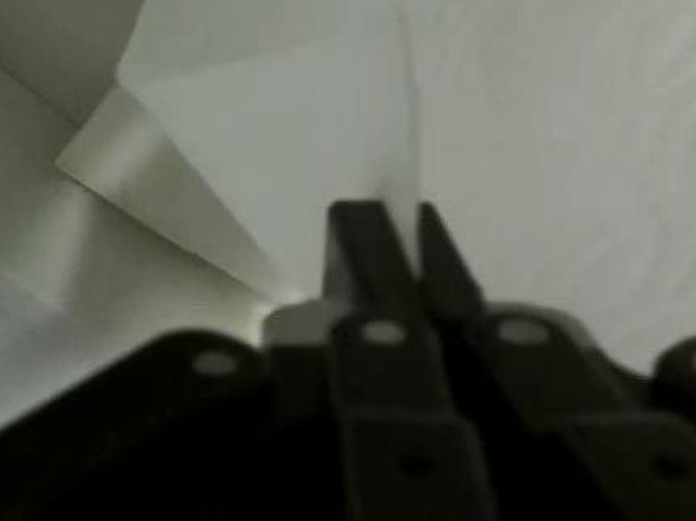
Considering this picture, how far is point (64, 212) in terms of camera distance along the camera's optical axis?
52.2 cm

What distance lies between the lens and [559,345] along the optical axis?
0.132m

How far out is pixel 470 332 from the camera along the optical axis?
0.442 feet

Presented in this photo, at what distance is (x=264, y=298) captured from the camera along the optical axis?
1.963ft

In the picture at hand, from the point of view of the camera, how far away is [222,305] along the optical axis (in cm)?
57.0

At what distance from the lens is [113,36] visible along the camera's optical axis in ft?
1.687

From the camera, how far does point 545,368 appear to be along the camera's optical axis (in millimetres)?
128

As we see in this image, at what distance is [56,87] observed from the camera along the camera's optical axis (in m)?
0.537

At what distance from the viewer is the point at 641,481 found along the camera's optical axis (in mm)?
102

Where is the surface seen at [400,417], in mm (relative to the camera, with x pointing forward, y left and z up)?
(109, -4, -14)
